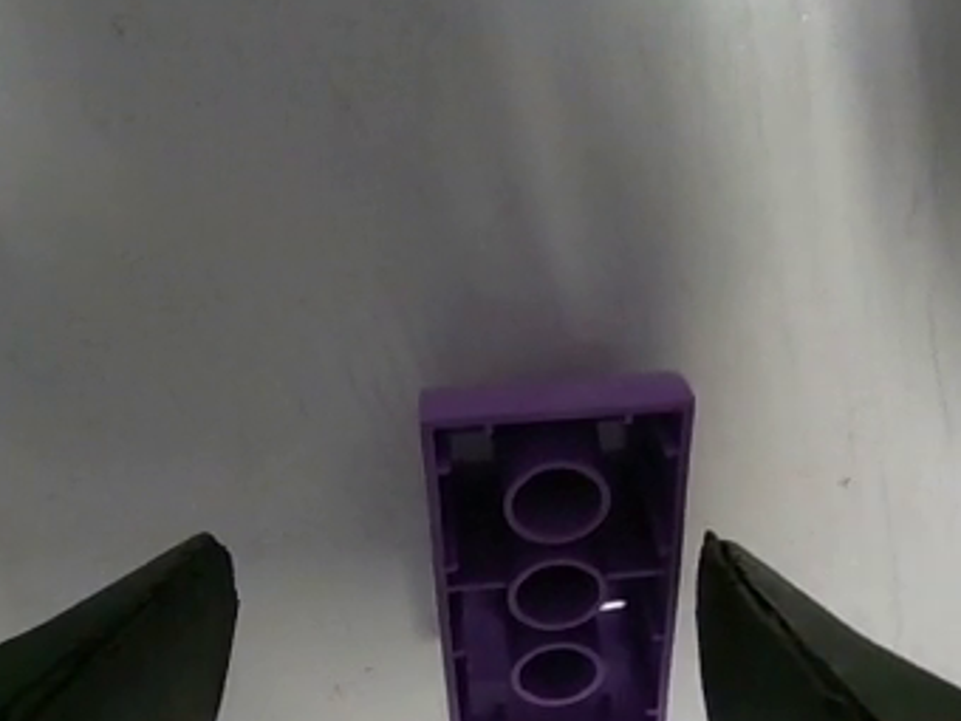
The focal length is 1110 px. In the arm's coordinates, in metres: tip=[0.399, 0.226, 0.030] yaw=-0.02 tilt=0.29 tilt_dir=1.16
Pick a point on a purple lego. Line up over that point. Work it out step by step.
Purple lego: at (555, 482)
Spot straight below the gripper: (462, 558)
Error right in the image ≈ 0.011 m
Error up in the image ≈ 0.015 m
Image right, in the arm's axes = (cos(yaw), sin(yaw)) = (cos(-0.02), sin(-0.02)) = (1.000, -0.020)
Image up, in the arm's axes = (-sin(yaw), cos(yaw)) = (0.020, 1.000)
Move = error right × image right + error up × image up = 0.011 × (1.000, -0.020) + 0.015 × (0.020, 1.000) = (0.011, 0.015) m
New position = tip + move = (0.399, 0.226) + (0.011, 0.015) = (0.410, 0.241) m
Length of the move = √(0.011² + 0.015²) = 0.019 m
Lined up before moving (within 0.02 m)? 0.019 < 0.02, so yes
